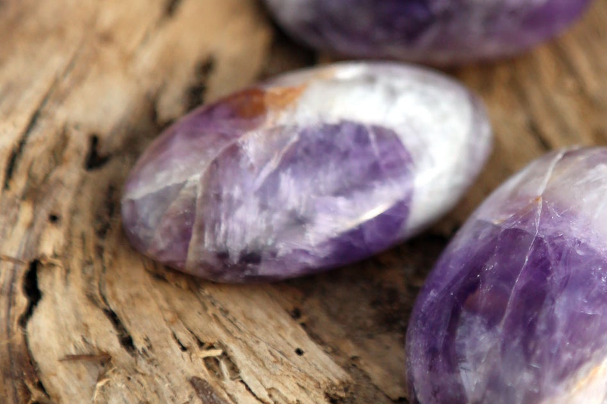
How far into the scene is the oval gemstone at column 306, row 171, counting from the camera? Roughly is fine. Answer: 14 centimetres
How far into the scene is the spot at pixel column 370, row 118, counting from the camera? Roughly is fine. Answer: 14 centimetres
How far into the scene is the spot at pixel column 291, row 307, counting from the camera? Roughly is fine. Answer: 14 centimetres
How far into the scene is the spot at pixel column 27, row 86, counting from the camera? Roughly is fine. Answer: 16 centimetres
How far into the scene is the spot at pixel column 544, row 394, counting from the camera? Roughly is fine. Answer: 12 centimetres
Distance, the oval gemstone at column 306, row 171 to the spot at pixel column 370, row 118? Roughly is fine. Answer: 1 centimetre
